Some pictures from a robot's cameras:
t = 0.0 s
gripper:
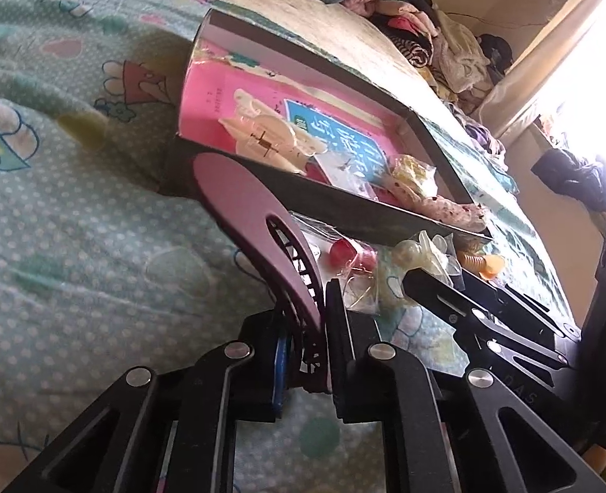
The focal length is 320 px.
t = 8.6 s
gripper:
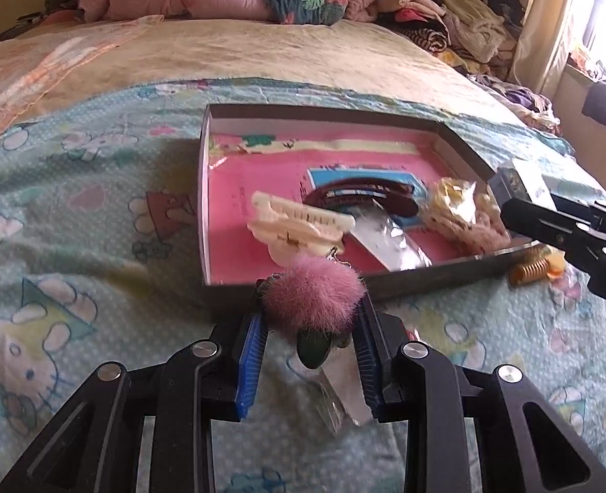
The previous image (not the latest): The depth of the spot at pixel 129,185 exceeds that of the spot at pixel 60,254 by 37 mm.
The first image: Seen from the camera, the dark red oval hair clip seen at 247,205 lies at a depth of 80 mm.
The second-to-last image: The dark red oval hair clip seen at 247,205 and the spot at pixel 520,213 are 755 mm apart.
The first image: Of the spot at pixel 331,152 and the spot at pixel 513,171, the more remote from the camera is the spot at pixel 513,171.
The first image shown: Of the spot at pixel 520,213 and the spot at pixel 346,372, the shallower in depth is the spot at pixel 346,372.
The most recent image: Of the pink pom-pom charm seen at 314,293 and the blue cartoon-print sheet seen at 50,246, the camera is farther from the blue cartoon-print sheet.
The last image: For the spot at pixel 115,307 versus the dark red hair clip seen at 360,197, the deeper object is the dark red hair clip seen at 360,197.
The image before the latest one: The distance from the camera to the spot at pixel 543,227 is 1417 mm.
